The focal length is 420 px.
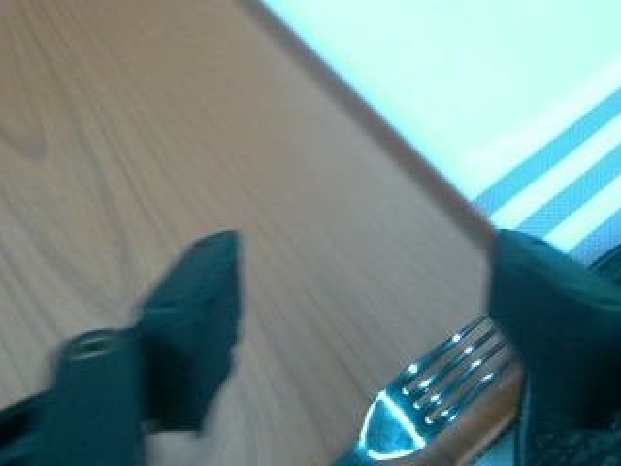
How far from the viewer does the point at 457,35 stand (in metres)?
0.243

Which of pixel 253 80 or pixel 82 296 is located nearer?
pixel 82 296

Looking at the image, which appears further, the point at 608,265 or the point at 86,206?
the point at 86,206

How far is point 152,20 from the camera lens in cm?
26.1

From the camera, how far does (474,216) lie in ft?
0.601

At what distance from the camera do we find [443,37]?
243mm

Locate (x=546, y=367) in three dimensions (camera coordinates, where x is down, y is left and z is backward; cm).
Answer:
(2.5, -4.4, -7.7)

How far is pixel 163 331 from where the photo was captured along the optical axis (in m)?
0.067

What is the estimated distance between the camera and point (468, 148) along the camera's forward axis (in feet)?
0.692

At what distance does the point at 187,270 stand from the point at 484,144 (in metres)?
0.179

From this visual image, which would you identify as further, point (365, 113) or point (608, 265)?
point (365, 113)

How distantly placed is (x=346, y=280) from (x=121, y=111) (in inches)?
6.08

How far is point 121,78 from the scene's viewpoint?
0.795 feet

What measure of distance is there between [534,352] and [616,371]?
0.048 ft

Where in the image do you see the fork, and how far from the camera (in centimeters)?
(422, 399), 16.2 centimeters

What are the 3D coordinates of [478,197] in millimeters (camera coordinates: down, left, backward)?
(-17, -81, -199)

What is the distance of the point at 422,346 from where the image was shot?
0.170 meters

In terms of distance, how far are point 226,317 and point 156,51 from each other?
0.219 meters
